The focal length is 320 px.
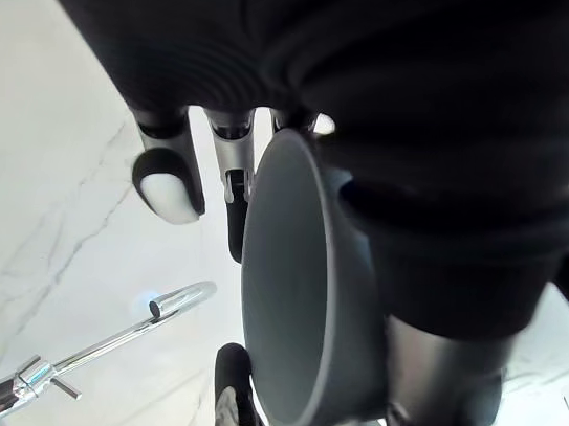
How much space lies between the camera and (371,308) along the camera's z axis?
0.248ft

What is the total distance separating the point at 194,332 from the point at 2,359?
0.252 m

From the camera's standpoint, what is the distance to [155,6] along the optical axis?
6.2 centimetres

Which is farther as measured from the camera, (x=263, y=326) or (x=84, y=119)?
(x=84, y=119)

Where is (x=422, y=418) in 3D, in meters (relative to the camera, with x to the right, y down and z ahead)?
(0.031, 0.046, 0.069)

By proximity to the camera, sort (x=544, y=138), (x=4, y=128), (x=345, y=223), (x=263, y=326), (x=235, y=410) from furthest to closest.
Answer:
(x=4, y=128), (x=263, y=326), (x=235, y=410), (x=345, y=223), (x=544, y=138)

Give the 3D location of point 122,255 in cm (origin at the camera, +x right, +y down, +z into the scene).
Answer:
(-26.0, 7.0, 51.6)

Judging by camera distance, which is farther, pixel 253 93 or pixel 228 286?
pixel 228 286

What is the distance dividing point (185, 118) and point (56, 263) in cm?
47.9

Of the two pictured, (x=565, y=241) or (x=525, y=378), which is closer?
(x=565, y=241)

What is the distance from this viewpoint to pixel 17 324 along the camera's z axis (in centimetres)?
43.6

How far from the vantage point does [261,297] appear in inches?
6.23

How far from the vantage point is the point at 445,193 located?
5.5 centimetres

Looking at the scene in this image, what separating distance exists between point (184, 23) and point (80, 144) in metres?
0.552

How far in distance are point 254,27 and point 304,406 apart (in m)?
0.106

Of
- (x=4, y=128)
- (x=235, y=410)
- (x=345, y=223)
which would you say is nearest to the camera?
(x=345, y=223)

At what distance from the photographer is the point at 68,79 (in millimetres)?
533

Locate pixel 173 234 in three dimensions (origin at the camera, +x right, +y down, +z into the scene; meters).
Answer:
(-0.193, 0.039, 0.560)

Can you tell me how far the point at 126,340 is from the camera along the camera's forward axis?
49.1 cm

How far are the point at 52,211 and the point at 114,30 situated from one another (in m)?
0.518

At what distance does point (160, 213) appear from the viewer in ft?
0.414

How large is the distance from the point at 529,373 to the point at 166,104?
0.417 feet

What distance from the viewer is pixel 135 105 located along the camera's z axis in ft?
0.320
